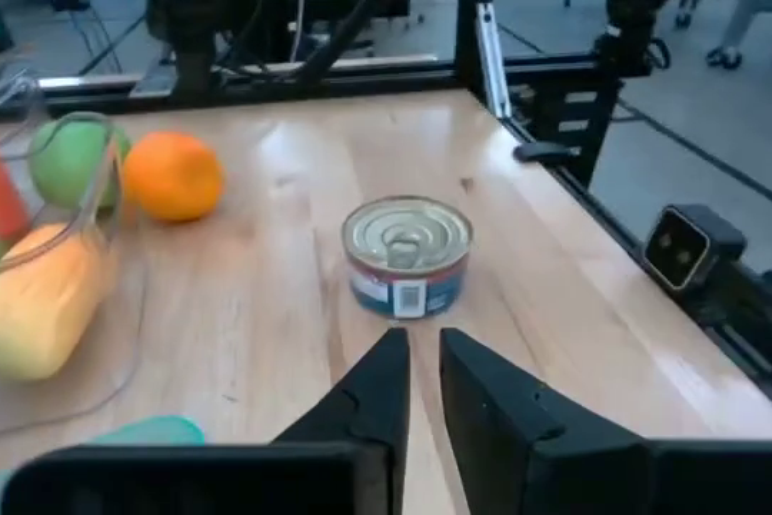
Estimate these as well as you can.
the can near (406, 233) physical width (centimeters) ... 7.4
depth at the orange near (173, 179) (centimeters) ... 35.7
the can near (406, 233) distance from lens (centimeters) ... 30.5
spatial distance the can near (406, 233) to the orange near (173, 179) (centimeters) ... 19.0
